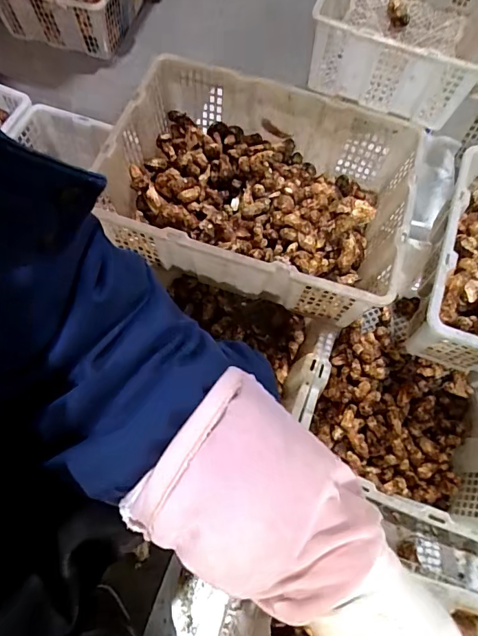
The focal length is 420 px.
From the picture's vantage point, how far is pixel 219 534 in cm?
24.4

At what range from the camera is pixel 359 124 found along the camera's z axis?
73.4 cm

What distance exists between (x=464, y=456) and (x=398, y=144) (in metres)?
0.578

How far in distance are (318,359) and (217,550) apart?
0.501 metres

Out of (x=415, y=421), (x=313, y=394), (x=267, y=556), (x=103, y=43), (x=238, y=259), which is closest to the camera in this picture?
(x=267, y=556)

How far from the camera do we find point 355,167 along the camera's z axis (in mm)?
809

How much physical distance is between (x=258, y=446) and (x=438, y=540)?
28.02 inches

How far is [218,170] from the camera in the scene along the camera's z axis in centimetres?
77.2

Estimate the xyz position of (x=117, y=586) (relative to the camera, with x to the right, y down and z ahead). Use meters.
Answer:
(-0.208, 0.461, 0.726)

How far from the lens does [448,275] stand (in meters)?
0.614

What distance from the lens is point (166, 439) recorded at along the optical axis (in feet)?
0.837

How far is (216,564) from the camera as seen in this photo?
25.1 centimetres

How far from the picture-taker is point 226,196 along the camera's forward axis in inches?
30.16

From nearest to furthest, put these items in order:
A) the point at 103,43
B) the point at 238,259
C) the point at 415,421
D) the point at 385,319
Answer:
1. the point at 238,259
2. the point at 415,421
3. the point at 385,319
4. the point at 103,43

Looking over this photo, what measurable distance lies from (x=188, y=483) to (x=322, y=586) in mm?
97

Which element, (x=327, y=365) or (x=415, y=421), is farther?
(x=415, y=421)

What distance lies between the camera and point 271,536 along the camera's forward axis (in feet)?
0.785

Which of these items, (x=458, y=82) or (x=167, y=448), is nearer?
(x=167, y=448)

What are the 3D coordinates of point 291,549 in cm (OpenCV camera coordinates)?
(3.0, 13.1, 23.9)

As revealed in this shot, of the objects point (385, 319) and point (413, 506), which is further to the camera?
point (385, 319)

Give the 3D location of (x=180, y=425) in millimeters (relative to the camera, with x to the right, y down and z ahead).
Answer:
(-35, 65, 256)

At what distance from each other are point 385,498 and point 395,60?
80.4 cm

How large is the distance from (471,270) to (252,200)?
375mm
